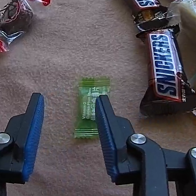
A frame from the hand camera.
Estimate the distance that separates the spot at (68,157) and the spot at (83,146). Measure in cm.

1.3 centimeters

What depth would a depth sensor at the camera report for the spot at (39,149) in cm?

14.6 centimeters

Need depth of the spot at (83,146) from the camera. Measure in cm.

14.3 centimeters

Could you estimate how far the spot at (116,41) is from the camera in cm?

18.0 centimeters

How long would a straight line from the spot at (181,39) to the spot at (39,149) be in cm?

14.5 centimeters

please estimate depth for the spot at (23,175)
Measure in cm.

7.0 centimeters

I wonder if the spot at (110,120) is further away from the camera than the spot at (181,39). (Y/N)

N

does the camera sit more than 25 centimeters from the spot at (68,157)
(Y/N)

N

